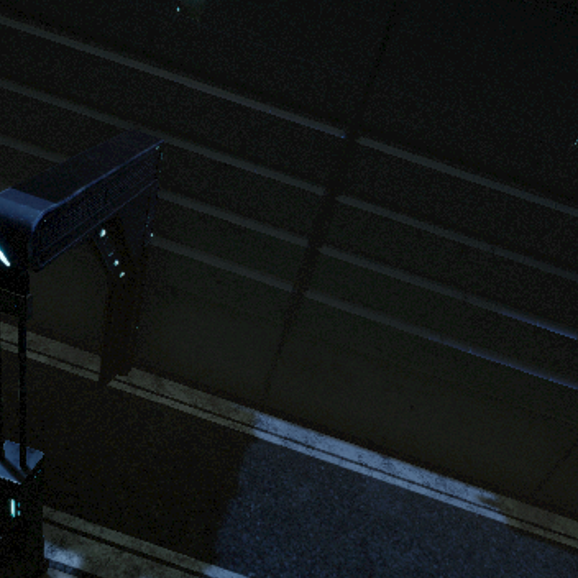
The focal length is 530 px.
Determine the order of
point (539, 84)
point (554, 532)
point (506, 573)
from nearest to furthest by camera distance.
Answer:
1. point (539, 84)
2. point (506, 573)
3. point (554, 532)

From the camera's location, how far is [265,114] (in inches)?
316

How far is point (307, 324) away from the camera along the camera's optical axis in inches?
380

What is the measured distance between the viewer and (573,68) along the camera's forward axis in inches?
285

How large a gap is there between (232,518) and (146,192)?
18.2 feet

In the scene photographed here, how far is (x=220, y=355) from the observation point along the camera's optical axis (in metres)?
10.6

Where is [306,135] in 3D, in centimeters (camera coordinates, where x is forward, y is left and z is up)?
(807, -26, 231)

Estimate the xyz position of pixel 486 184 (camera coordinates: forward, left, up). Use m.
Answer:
(7.95, -2.96, 1.54)

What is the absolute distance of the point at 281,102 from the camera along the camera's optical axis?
8.32m

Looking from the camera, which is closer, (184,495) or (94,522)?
(94,522)

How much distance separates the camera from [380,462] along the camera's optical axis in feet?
35.0

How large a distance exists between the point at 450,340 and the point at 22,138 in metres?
8.29

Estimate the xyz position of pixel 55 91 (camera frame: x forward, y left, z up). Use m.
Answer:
(8.53, 3.75, 3.15)

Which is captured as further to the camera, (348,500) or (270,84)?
(348,500)

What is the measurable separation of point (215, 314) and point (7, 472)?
16.7ft

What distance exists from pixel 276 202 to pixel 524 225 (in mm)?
3867

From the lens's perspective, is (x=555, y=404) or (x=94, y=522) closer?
(x=94, y=522)

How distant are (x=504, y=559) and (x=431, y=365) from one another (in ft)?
12.5

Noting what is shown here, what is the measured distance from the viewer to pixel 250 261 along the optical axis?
9256mm

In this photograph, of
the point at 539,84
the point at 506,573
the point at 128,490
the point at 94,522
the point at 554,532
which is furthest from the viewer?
the point at 554,532

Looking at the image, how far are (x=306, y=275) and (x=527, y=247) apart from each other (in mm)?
3706

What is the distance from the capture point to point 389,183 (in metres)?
8.18

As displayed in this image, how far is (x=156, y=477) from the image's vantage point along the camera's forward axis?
29.3 ft
